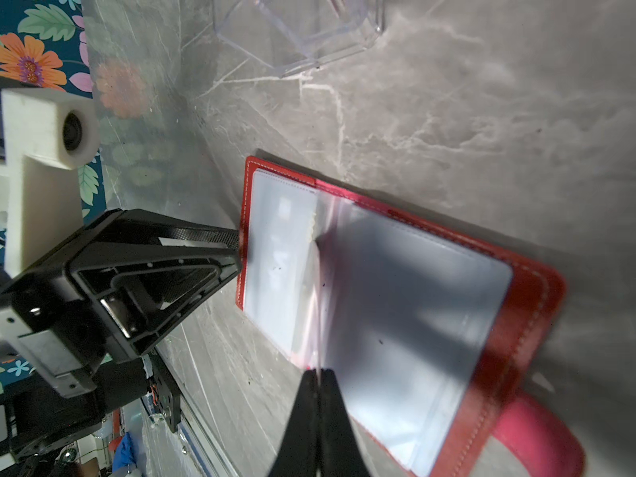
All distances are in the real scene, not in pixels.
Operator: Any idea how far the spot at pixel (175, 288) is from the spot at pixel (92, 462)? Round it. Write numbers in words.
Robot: eleven centimetres
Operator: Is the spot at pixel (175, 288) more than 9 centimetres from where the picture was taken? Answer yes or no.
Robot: yes
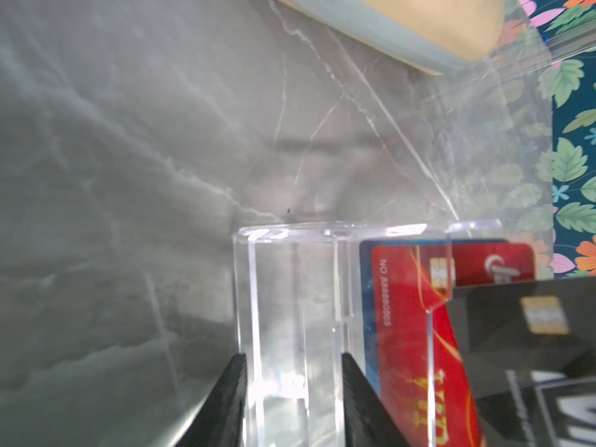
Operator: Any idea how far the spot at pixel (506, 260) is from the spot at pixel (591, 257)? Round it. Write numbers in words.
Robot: sixty centimetres
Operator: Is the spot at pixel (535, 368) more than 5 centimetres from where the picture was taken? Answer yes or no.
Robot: yes
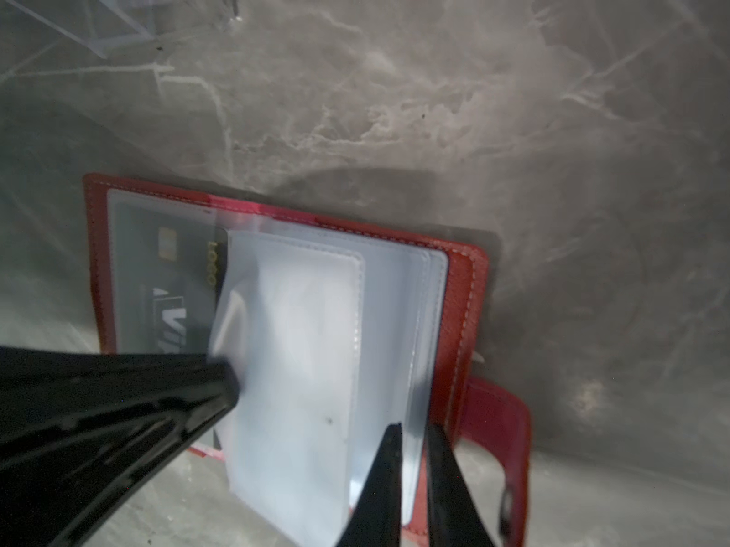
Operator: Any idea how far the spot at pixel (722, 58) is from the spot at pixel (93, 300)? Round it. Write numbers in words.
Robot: twenty-four centimetres
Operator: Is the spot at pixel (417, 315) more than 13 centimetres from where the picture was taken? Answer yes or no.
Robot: no
